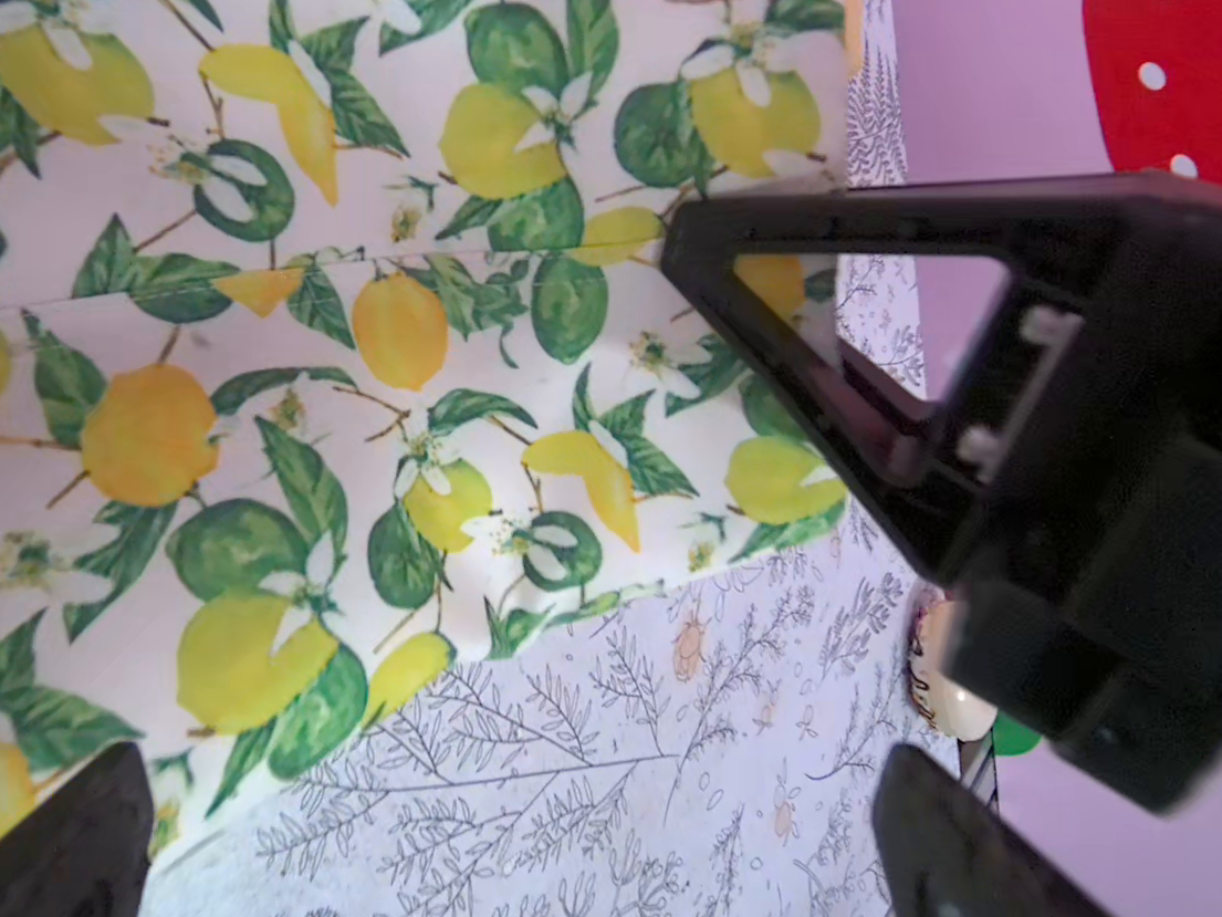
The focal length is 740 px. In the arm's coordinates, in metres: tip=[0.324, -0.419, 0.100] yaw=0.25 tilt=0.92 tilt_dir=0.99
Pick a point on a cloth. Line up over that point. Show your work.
Cloth: at (123, 64)
Where the gripper would land: (262, 668)
Gap right in the picture ~ -0.028 m
Gap up in the picture ~ 0.105 m
Picture right, in the arm's axes = (cos(yaw), sin(yaw)) = (cos(0.25), sin(0.25)) = (0.969, 0.247)
Picture up, in the arm's axes = (-sin(yaw), cos(yaw)) = (-0.247, 0.969)
Move = gap right * picture right + gap up * picture up = -0.028 * (0.969, 0.247) + 0.105 * (-0.247, 0.969) = (-0.053, 0.095) m
Target = tip + move = (0.324, -0.419) + (-0.053, 0.095) = (0.271, -0.324) m
Length of the move = sqrt((-0.053)**2 + 0.095**2) = 0.109 m
Lined up before moving (within 0.02 m)? 0.109 >= 0.02, so no
